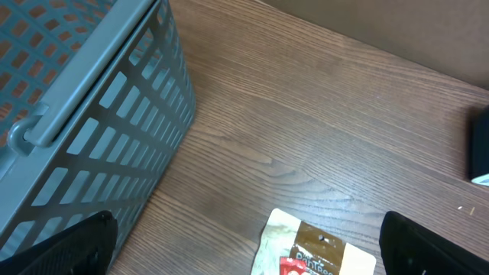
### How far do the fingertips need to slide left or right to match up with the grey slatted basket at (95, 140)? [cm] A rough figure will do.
Estimate: 11 cm left.

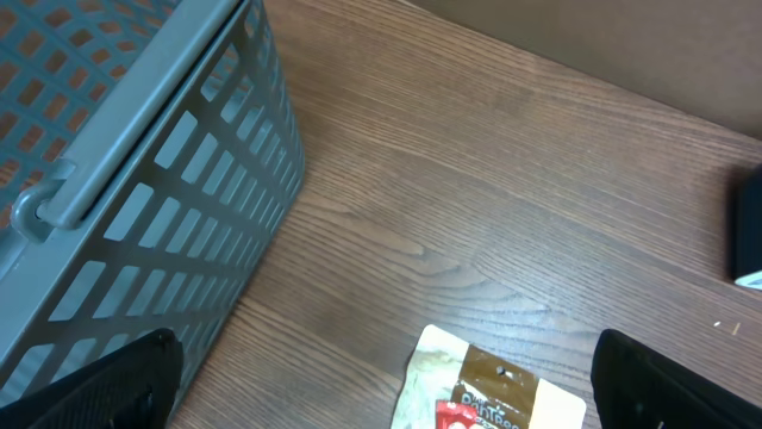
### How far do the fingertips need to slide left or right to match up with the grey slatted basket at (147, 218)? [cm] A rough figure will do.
Estimate: 11 cm left.

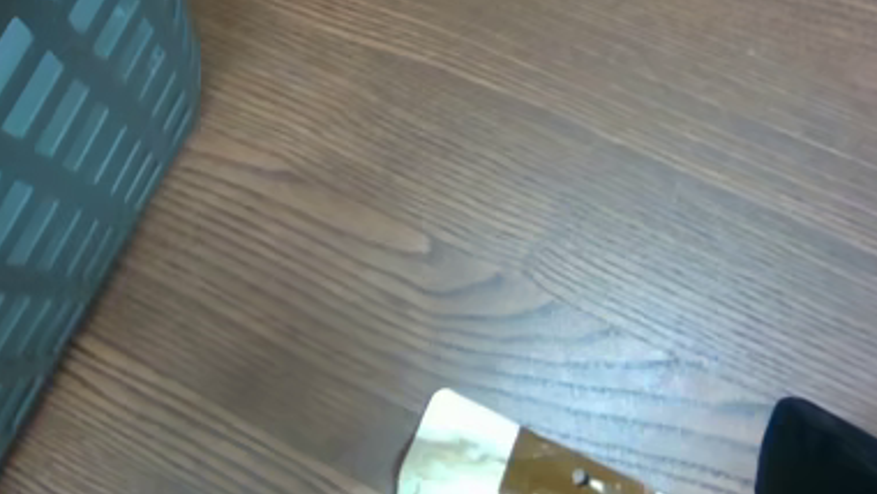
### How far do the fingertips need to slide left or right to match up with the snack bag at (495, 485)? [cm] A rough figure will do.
Estimate: 7 cm right.

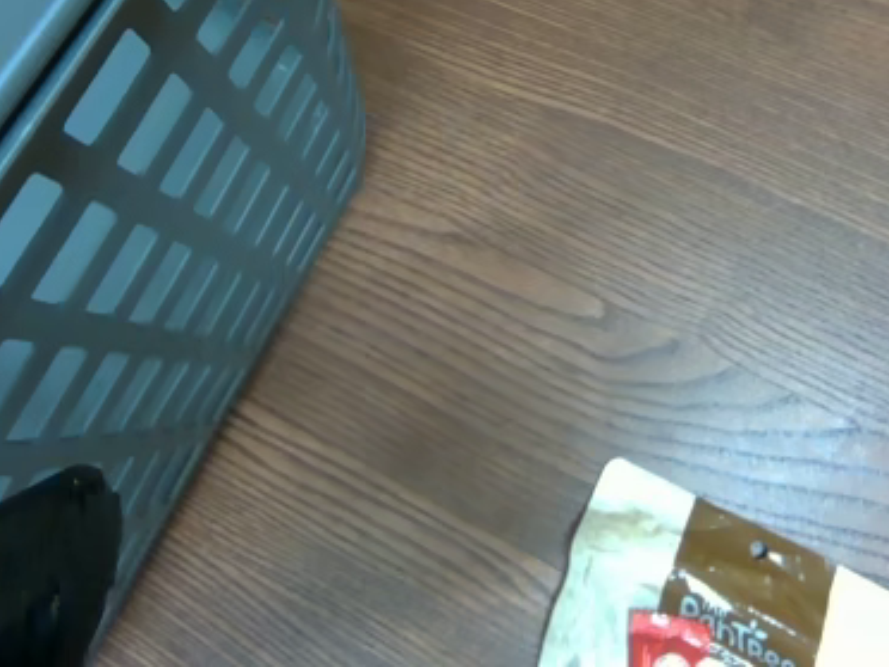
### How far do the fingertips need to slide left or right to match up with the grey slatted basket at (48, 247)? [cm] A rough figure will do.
Estimate: 11 cm left.

